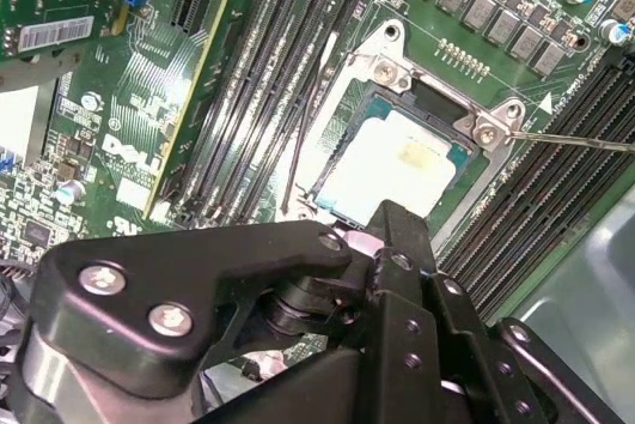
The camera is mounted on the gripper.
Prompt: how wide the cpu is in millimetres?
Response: 44 millimetres.

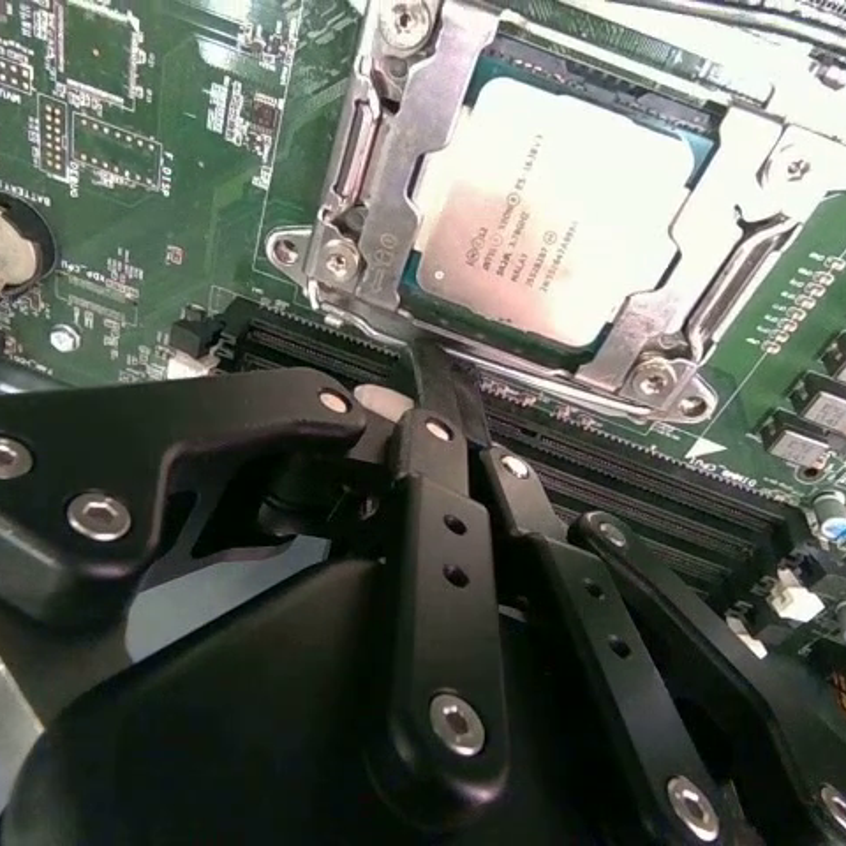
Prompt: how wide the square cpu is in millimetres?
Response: 46 millimetres.

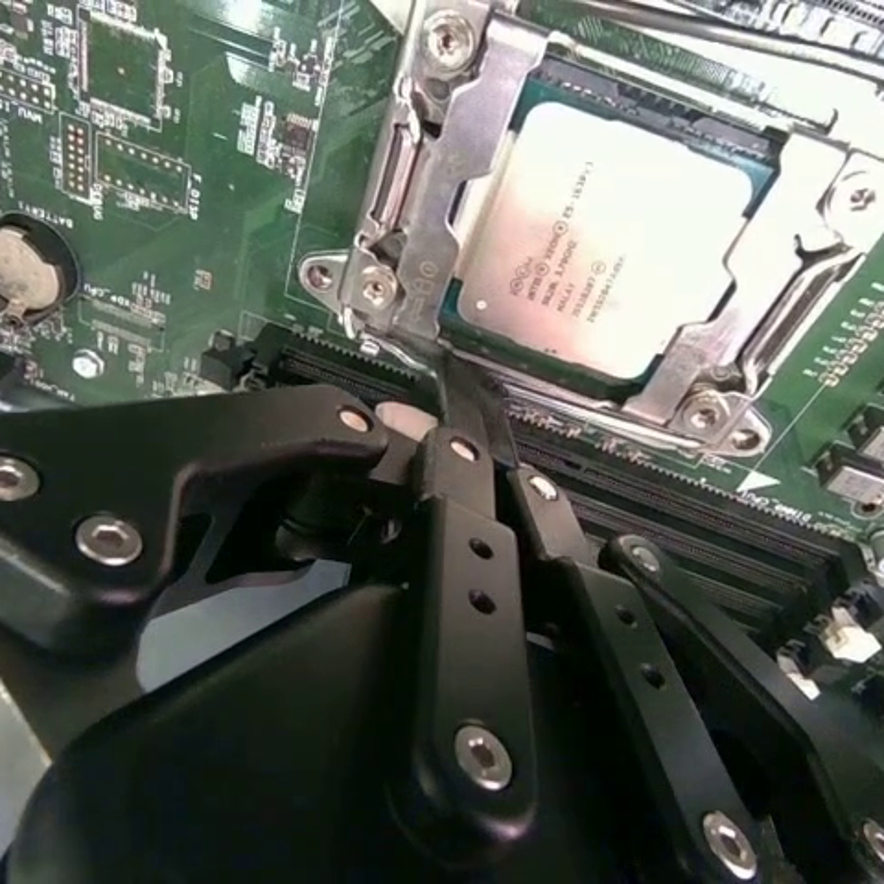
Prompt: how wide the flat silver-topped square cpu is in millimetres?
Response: 45 millimetres.

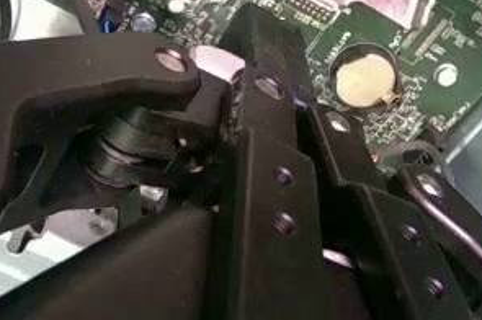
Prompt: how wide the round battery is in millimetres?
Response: 23 millimetres.

